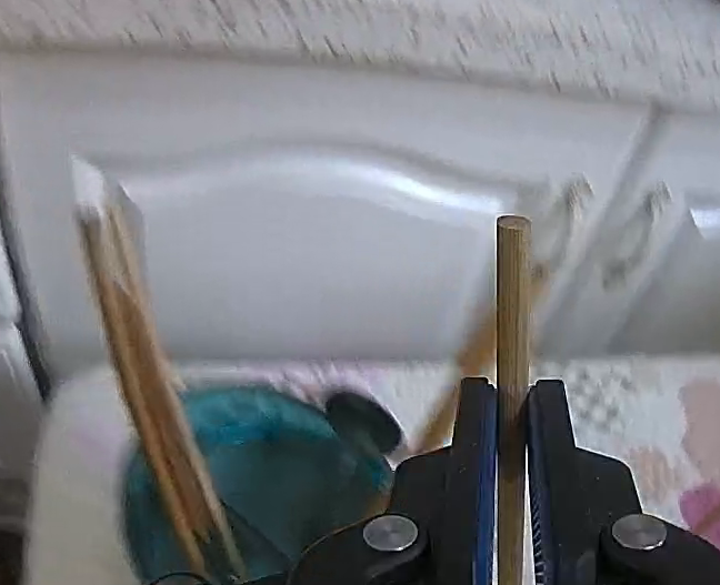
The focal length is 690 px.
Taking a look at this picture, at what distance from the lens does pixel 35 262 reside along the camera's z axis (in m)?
0.458

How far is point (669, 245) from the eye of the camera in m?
0.535

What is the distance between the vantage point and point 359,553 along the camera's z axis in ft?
0.263

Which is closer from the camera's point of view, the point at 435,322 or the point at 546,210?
the point at 546,210

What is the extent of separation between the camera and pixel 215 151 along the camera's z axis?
41.4cm

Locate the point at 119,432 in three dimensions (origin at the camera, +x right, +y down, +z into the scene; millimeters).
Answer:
(-156, 89, 415)

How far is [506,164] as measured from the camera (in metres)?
0.450

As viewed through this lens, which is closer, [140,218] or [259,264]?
[140,218]

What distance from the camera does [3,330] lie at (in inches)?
18.35

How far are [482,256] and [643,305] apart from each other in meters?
0.188

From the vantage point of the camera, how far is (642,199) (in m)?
0.489

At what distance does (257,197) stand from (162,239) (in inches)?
2.97

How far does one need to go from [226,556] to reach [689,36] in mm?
415

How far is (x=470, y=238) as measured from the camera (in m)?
0.497

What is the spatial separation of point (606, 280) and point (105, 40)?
43.0cm

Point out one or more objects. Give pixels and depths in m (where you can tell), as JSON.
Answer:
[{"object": "quilted table", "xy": [716, 436], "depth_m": 0.481}, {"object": "wooden chopstick", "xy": [512, 314]}, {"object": "teal utensil holder", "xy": [249, 459], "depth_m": 0.307}]

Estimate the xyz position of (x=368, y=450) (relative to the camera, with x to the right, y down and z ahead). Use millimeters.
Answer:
(2, 68, 291)

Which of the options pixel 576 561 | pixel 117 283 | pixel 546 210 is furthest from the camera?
pixel 546 210
